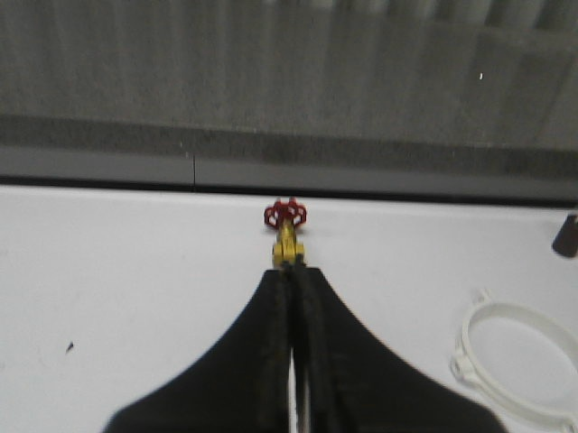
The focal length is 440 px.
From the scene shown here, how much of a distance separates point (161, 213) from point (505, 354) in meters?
0.406

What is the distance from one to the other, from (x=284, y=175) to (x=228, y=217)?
93mm

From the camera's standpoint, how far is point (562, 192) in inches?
24.81

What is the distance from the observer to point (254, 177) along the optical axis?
1.925 ft

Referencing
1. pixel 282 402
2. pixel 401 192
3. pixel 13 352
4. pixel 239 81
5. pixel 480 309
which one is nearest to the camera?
pixel 282 402

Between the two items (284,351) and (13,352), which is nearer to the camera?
(284,351)

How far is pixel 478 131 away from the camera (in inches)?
24.05

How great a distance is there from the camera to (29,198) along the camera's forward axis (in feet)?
1.791

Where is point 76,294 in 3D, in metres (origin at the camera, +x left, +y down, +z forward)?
(0.207, 0.095, 0.432)

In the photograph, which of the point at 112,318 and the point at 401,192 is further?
the point at 401,192

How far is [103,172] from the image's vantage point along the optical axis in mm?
568

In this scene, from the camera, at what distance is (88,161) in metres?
0.557

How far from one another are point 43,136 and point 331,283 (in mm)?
379

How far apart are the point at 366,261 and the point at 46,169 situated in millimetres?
412

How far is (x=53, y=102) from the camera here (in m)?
0.542

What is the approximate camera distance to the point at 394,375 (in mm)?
70

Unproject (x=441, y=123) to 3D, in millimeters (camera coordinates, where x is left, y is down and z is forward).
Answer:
(-211, -102, 621)

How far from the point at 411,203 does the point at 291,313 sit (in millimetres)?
541

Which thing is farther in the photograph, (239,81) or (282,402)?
(239,81)

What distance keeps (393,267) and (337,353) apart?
450mm

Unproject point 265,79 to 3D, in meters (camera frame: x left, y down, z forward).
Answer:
(0.038, -0.178, 0.674)

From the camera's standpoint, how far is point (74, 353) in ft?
1.249

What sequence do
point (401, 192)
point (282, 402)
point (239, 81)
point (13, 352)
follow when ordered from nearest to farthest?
point (282, 402)
point (13, 352)
point (401, 192)
point (239, 81)
